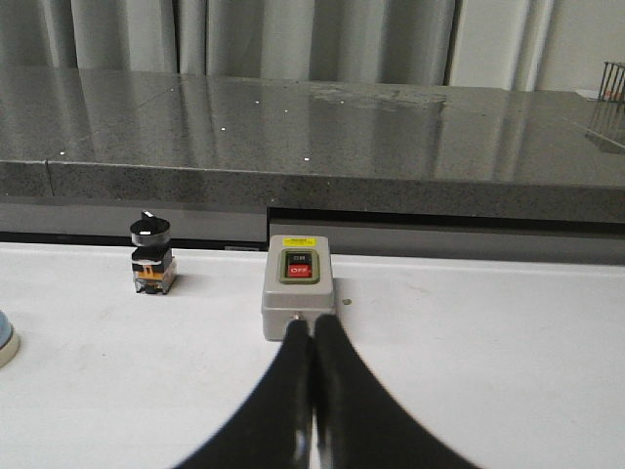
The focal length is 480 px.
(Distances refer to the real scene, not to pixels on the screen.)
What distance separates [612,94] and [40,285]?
1081mm

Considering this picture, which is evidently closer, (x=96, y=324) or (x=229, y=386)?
(x=229, y=386)

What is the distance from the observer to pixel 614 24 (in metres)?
1.019

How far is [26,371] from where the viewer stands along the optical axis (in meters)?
0.359

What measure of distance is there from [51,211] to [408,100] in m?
0.635

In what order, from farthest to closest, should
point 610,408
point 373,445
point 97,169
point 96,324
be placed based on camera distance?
point 97,169
point 96,324
point 610,408
point 373,445

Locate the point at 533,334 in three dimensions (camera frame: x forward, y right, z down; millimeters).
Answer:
(425, 196, 98)

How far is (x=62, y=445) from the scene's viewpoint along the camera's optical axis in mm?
303

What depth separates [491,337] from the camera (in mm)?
419

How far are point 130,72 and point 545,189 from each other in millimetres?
886

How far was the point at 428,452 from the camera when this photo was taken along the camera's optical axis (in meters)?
0.063

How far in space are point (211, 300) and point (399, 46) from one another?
2.766 ft

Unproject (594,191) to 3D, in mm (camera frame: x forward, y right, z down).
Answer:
(494, 290, -33)

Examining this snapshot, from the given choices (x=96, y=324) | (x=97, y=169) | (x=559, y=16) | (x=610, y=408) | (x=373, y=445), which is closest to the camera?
(x=373, y=445)

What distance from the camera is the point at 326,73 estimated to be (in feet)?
3.689

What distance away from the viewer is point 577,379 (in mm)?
377

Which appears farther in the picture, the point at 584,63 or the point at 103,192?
the point at 584,63

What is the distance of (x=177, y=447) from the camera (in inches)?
12.06

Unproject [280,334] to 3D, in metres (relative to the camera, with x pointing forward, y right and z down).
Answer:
(0.396, -0.024, 0.092)

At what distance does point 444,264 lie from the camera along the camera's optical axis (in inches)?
21.03

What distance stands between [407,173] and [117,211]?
31.6 centimetres

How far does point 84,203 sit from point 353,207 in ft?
0.946
